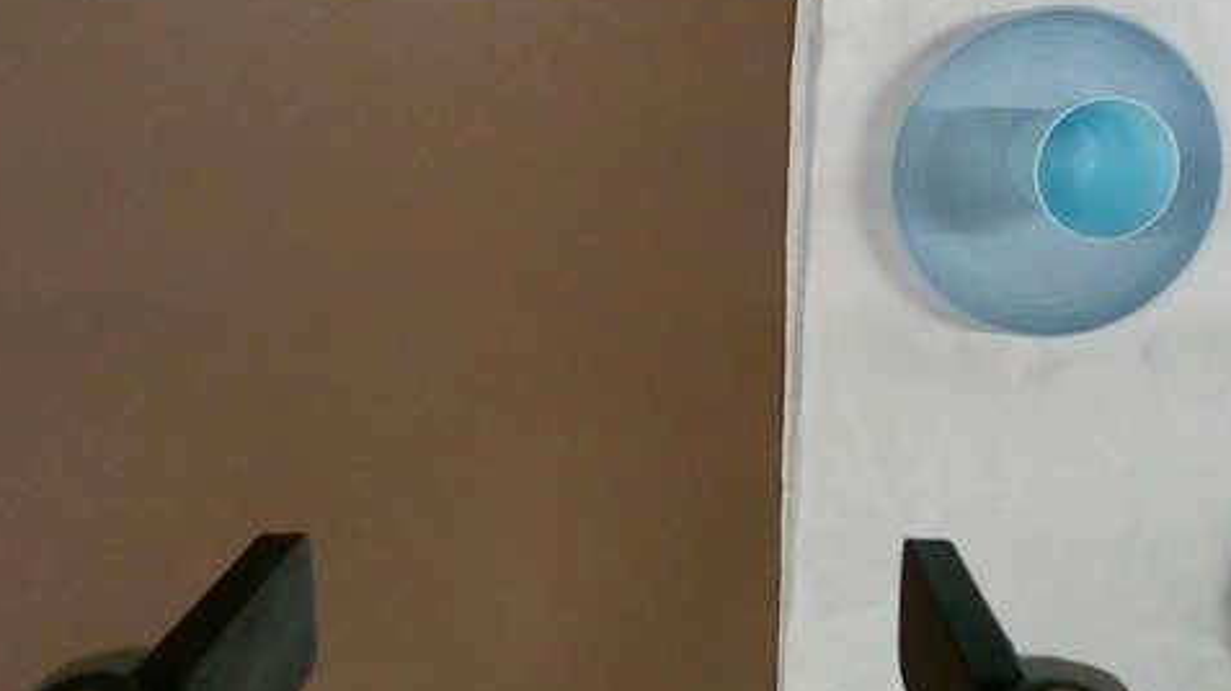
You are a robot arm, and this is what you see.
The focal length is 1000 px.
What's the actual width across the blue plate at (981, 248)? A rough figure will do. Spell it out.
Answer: Nineteen centimetres.
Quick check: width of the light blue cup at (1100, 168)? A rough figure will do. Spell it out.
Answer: Ten centimetres.
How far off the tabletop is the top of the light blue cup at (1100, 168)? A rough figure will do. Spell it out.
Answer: Seven centimetres.
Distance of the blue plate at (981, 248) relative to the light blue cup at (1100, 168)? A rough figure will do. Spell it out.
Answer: Eight centimetres.
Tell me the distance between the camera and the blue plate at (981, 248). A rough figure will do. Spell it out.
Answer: Sixty-one centimetres.
